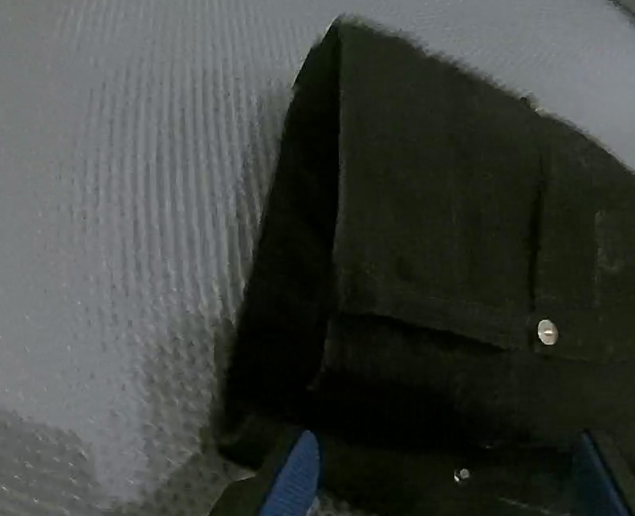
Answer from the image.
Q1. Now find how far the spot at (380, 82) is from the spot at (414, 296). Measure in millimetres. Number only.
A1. 74

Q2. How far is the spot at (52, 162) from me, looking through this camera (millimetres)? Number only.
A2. 171

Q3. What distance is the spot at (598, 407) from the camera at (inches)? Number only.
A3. 7.0

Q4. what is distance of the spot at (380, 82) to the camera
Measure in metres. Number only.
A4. 0.161

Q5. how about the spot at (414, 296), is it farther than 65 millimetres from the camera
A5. yes

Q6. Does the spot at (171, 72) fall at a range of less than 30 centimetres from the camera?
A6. yes

